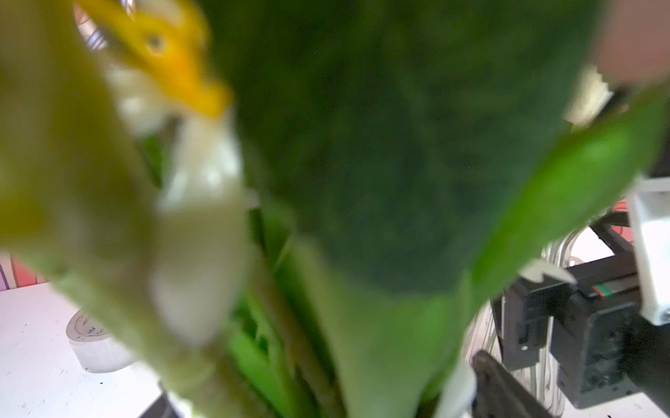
what depth is the spot at <30, 387> at
roughly 36.0 cm

Compare the depth of the spot at <600, 326> and the spot at <498, 396>; which is closer to the camera?
the spot at <498, 396>

does the spot at <41, 392> sit closer to the lens than the spot at <14, 353> does
True or false?
true

Depth of the spot at <55, 405> from the viewer?
roughly 33.8 cm

